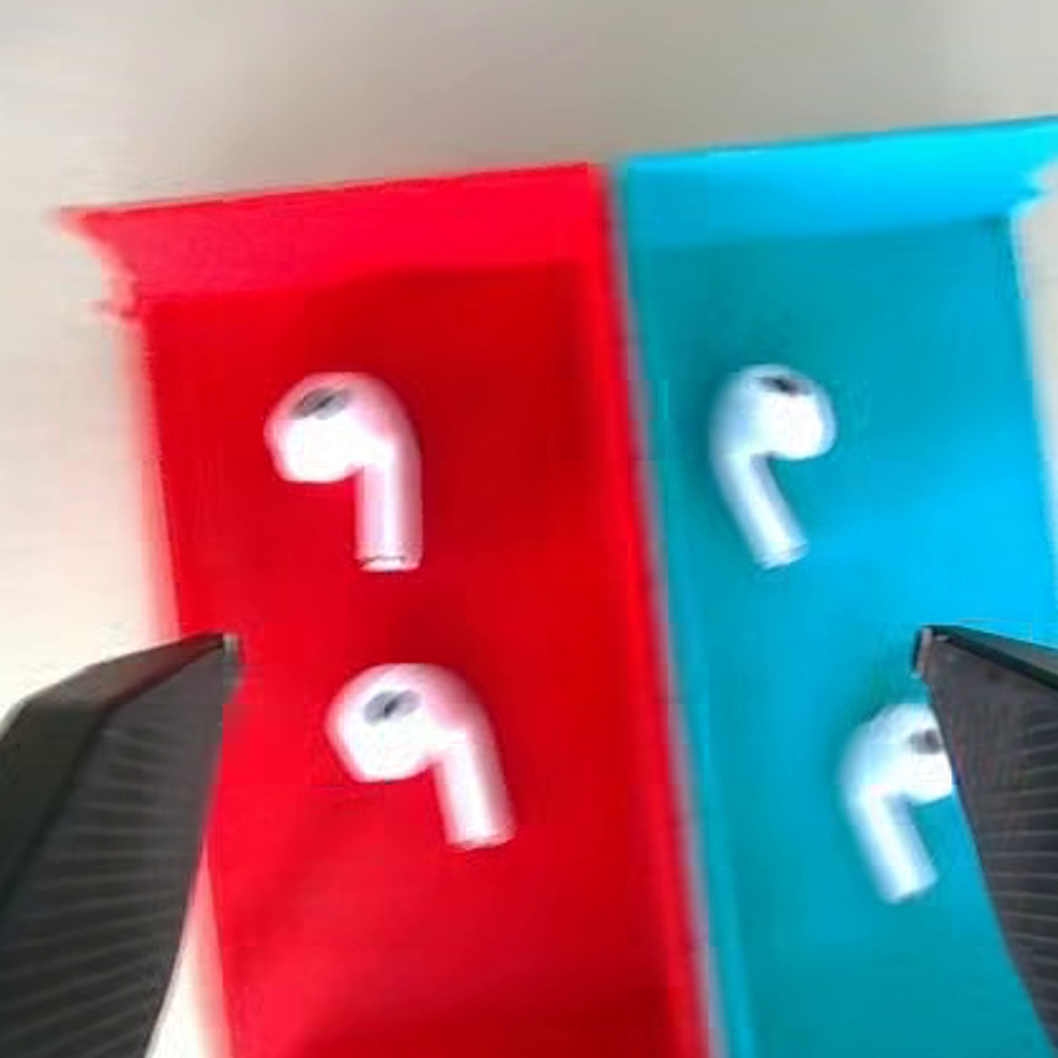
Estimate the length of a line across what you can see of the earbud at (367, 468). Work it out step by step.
Actual size ≈ 3.5 cm
Edges: (296, 388), (419, 526)
Size in pixels = √((419 − 296)² + (526 − 388)²) = 185 px
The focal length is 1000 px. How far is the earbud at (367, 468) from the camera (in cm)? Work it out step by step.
Depth = focal length × actual size / size in pixels = 1000 × 3.5 / 185 = 18.9 cm
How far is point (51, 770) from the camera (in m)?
0.067
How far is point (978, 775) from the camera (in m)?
0.091
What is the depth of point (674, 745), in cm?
18.7
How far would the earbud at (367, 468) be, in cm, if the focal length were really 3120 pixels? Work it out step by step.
Depth = focal length × actual size / size in pixels = 3120 × 3.5 / 185 = 59.0 cm
